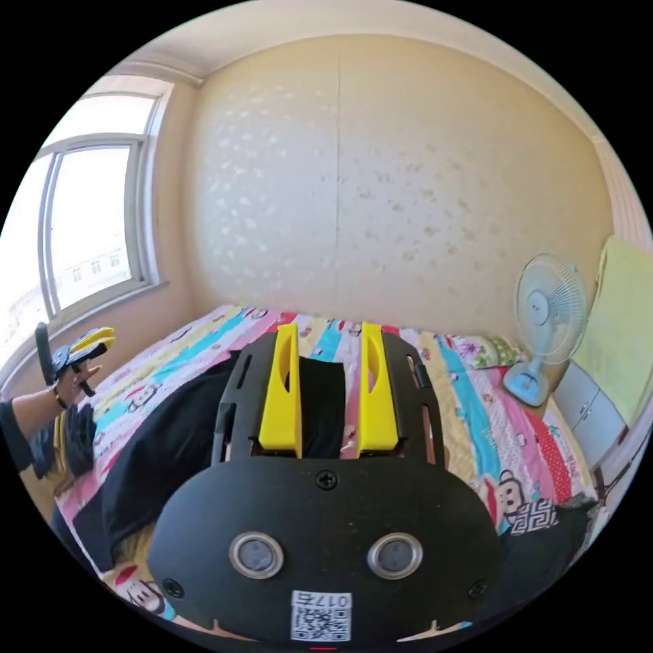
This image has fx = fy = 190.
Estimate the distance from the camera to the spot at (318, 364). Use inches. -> 30.8 in
